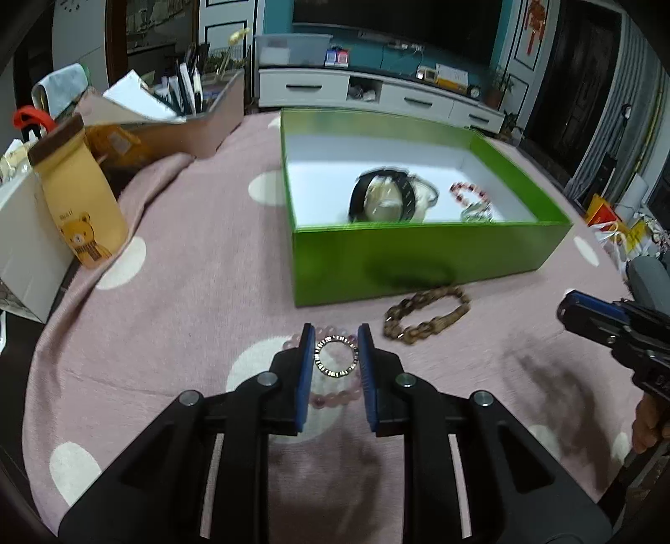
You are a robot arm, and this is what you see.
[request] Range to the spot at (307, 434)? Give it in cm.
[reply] 12.4 cm.
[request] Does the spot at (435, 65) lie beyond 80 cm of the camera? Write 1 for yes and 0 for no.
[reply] 1
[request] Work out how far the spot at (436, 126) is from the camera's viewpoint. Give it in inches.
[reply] 11.5 in.
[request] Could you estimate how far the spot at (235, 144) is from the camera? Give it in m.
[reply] 0.335 m.
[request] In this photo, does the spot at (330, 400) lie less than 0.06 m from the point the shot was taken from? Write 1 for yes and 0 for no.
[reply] 0
